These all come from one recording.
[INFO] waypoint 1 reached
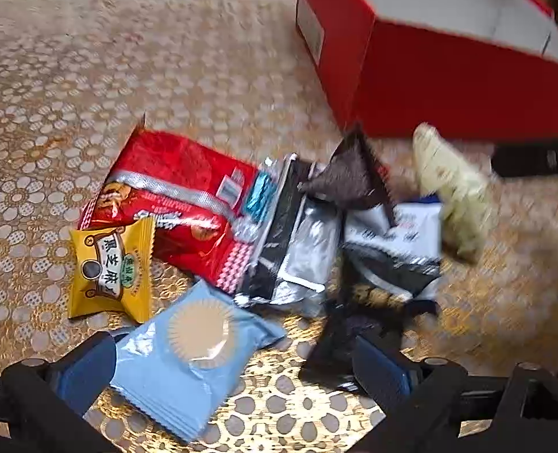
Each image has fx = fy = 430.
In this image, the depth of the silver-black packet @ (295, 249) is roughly 9.5 in.
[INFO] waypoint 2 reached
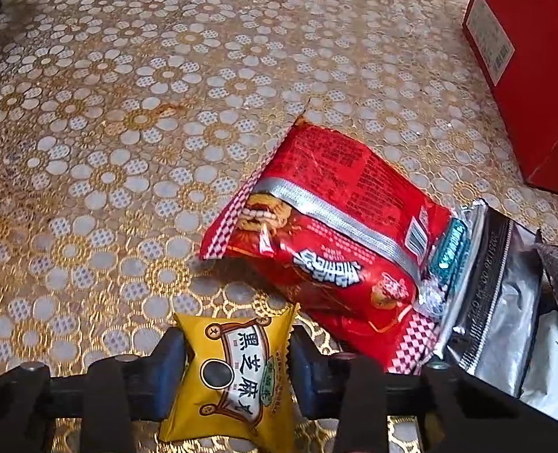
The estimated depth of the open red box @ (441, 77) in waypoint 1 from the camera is 11.5 in.
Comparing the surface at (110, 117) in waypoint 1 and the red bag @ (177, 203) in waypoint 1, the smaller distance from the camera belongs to the red bag @ (177, 203) in waypoint 1.
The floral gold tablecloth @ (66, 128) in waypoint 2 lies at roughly 8.8 in from the camera.
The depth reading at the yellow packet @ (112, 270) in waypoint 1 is 8.2 in.
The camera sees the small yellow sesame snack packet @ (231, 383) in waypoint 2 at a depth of 5.1 in.
